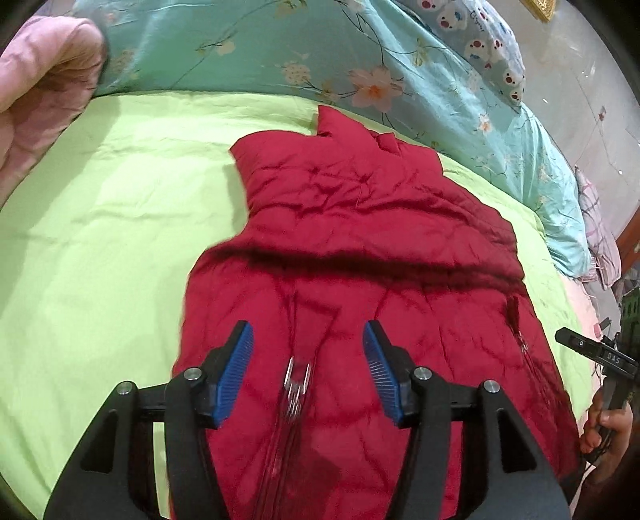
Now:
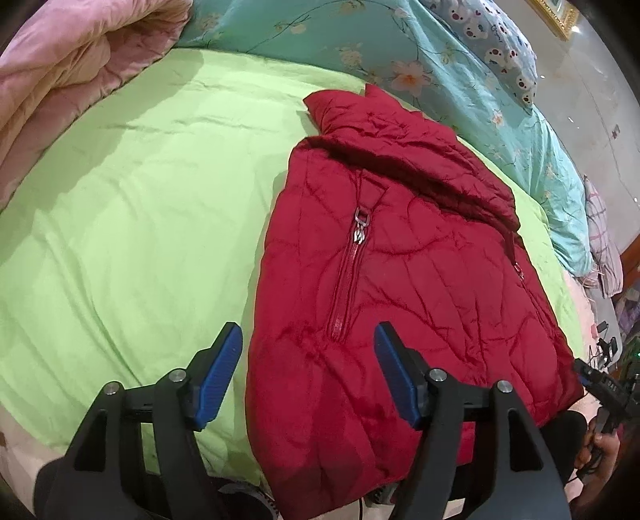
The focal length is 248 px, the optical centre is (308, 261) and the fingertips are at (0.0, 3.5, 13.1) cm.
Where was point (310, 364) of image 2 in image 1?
out of view
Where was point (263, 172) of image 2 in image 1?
[167, 299]
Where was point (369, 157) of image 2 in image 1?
[309, 258]
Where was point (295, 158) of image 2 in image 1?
[191, 293]
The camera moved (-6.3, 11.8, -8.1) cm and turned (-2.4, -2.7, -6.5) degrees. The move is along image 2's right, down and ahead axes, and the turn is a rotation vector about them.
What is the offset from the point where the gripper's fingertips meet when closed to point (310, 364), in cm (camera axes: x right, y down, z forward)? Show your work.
Match in image 1: out of view, so can't triangulate
Depth by eye: about 13.8 cm
Right of the camera: about 0.1 cm
Down from the camera: about 6.1 cm
Offset = (right, down, depth) - fingertips = (0.1, 6.1, 13.8) - (0.0, 3.5, 13.1) = (0.1, 2.6, 0.7) cm
Between the fingers? no
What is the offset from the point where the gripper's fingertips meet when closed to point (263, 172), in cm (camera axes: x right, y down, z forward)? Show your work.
Match in image 1: (167, 299)
Lens distortion: too large to triangulate
Depth by eye: about 27.5 cm
Right of the camera: about -5.2 cm
Down from the camera: about -10.5 cm
Offset = (right, down, depth) - fingertips = (-5.2, -10.5, 27.5) - (0.0, 3.5, 13.1) = (-5.2, -14.0, 14.4) cm
Between the fingers? no
